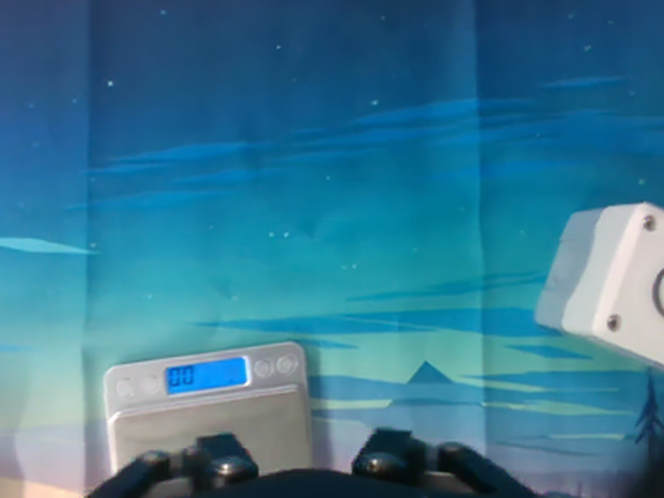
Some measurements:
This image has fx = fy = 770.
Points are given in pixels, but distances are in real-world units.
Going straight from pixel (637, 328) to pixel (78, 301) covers 28 cm.
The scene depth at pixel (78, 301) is 41 cm.
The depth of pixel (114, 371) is 41 cm.
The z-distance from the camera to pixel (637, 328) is 38 cm.
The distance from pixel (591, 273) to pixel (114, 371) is 25 cm.
